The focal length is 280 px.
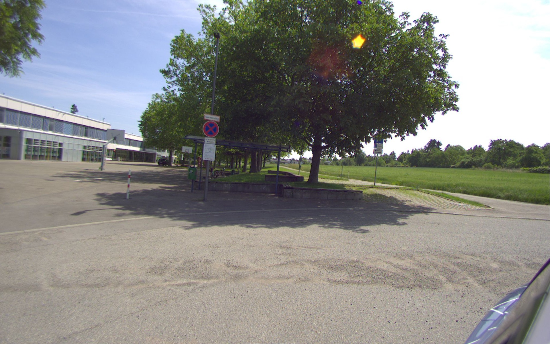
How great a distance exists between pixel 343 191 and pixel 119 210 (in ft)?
29.5

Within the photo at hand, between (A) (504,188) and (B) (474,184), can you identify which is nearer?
(A) (504,188)

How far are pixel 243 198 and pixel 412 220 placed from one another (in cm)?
638

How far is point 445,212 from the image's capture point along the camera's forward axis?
408 inches

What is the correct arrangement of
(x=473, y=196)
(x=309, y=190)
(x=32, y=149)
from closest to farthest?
(x=309, y=190), (x=473, y=196), (x=32, y=149)

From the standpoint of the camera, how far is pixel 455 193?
18.3 meters

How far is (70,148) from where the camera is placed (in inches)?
1722

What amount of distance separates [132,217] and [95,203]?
2027mm

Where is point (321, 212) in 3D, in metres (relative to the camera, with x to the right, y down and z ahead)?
(1.68, 1.42, 9.51)

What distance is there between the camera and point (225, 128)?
13063 mm

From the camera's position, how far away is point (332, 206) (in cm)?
1078

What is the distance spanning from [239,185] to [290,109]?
5.62 metres

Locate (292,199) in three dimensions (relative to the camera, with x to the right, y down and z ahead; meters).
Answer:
(0.94, 1.26, 12.36)

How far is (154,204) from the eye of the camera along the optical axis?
9.40 metres

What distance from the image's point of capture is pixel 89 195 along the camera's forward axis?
10.4m

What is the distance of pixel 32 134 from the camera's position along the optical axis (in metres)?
36.8

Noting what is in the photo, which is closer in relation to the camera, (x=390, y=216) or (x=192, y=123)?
(x=390, y=216)

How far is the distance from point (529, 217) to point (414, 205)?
11.7ft

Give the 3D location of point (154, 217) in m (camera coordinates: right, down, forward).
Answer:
(-3.23, 1.30, 7.87)

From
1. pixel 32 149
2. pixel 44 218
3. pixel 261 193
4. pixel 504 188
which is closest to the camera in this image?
pixel 44 218

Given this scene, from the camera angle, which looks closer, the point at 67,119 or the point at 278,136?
the point at 278,136

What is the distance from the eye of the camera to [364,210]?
10.4 m

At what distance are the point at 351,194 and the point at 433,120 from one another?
191 inches
